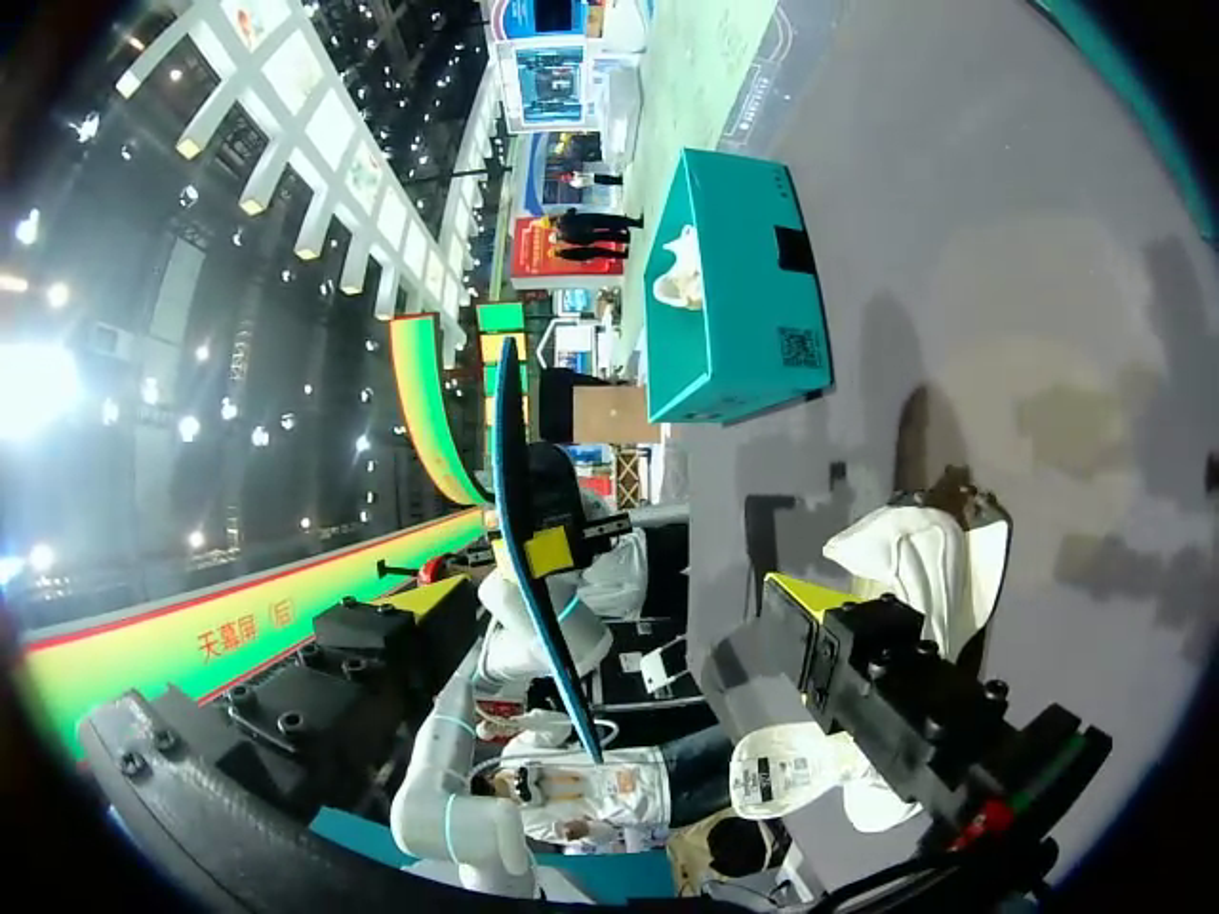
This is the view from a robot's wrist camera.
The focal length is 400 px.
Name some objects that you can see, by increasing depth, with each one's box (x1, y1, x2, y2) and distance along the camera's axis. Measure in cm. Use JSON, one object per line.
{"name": "teal storage box", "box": [644, 149, 832, 423], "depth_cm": 37.0}
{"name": "brown cardboard box", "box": [573, 387, 661, 444], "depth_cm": 512.8}

